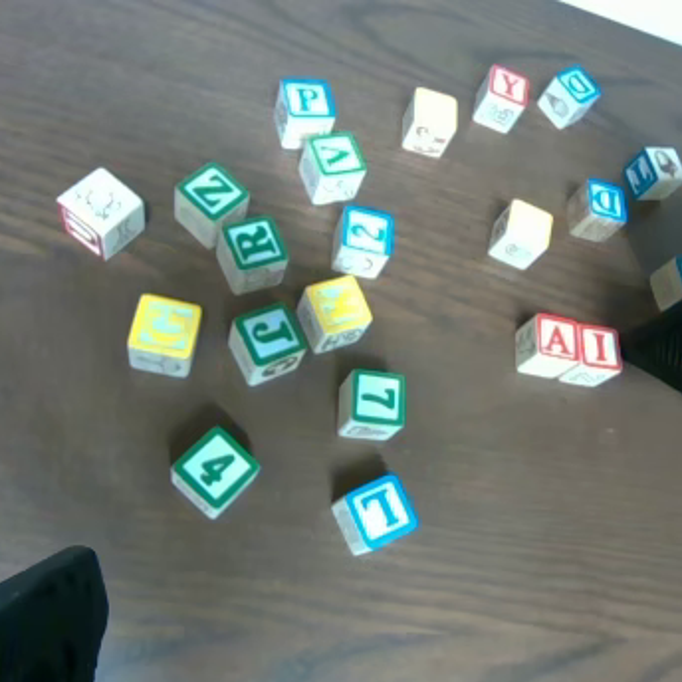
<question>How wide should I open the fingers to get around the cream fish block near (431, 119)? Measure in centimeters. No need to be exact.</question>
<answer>roughly 4 centimeters</answer>
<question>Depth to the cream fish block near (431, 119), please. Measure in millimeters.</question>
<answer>roughly 430 millimeters</answer>
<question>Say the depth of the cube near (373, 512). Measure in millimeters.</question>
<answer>roughly 322 millimeters</answer>
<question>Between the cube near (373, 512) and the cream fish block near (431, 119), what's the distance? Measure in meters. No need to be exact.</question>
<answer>roughly 0.26 meters</answer>
